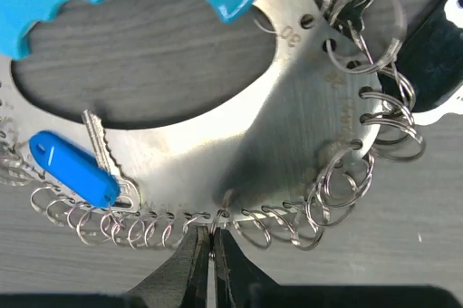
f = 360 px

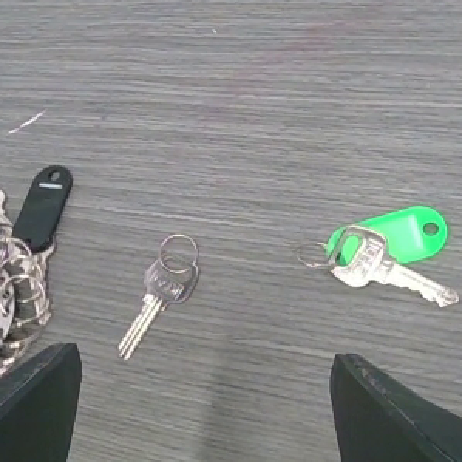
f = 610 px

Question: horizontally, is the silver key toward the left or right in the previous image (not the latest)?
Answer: left

